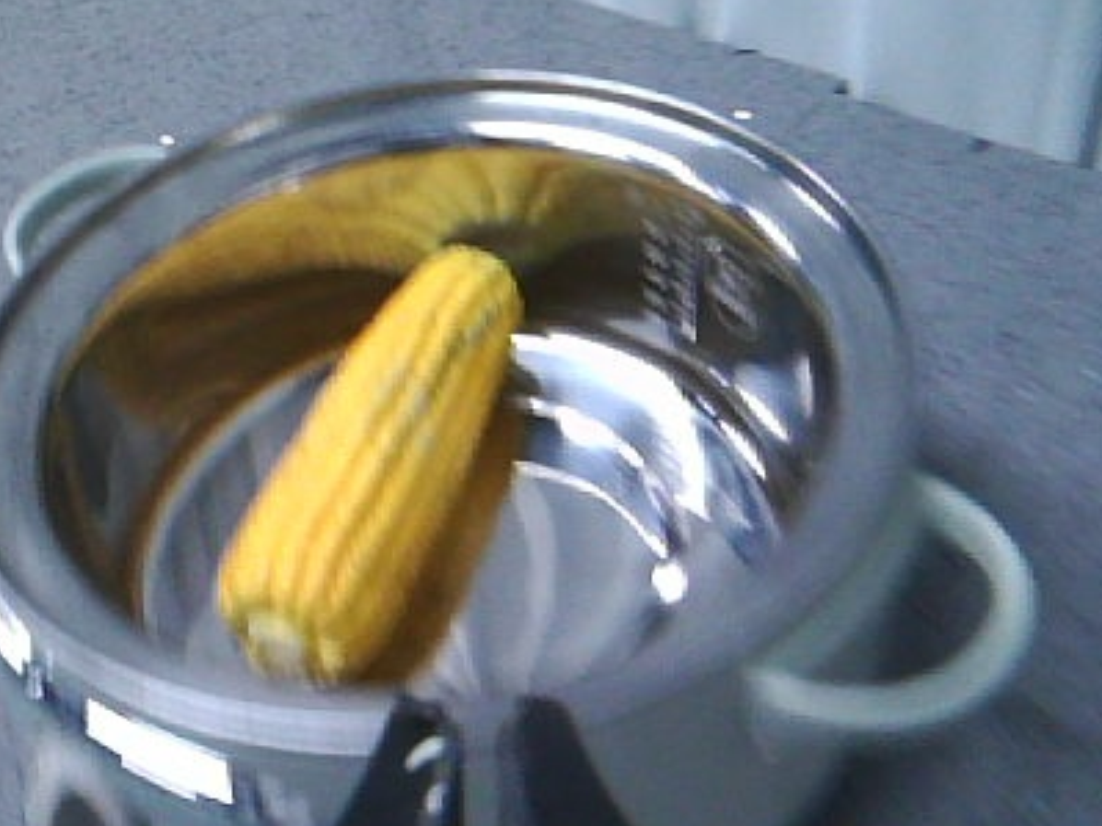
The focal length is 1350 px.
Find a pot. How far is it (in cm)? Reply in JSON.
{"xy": [683, 556], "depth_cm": 40.8}
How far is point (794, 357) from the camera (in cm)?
35.8
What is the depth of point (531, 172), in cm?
41.8
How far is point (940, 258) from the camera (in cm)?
54.2
